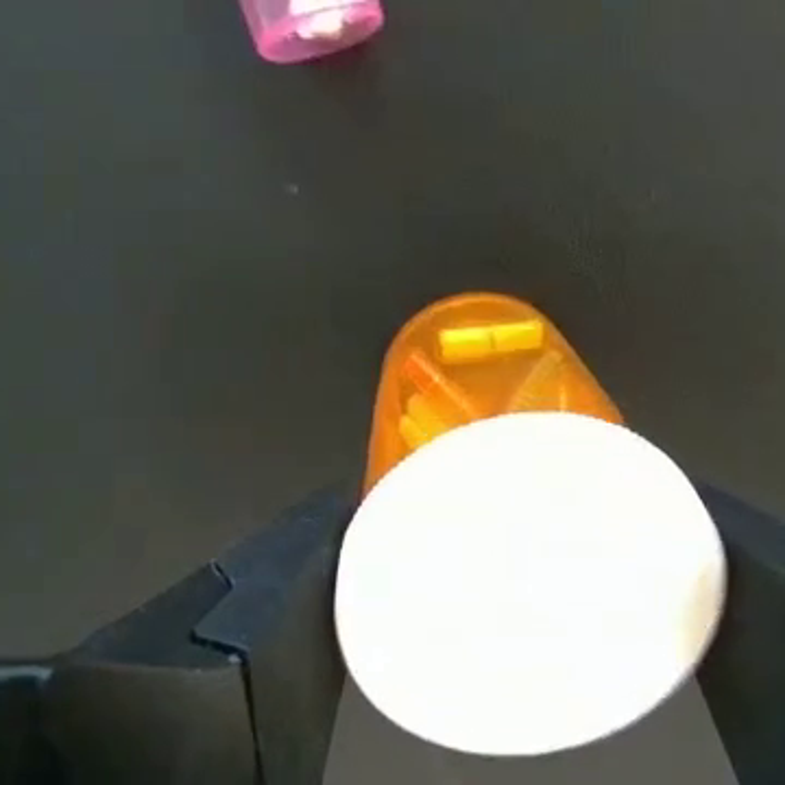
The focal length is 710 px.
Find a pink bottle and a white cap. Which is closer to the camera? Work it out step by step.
Pink bottle: at (295, 44), depth ≈ 12.2 cm
White cap: at (533, 568), depth ≈ 7.8 cm
Compare the depths: 7.8 < 12.2
Closer to the camera: white cap
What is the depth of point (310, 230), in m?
0.14
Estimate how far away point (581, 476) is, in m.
0.08
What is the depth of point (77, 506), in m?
0.16
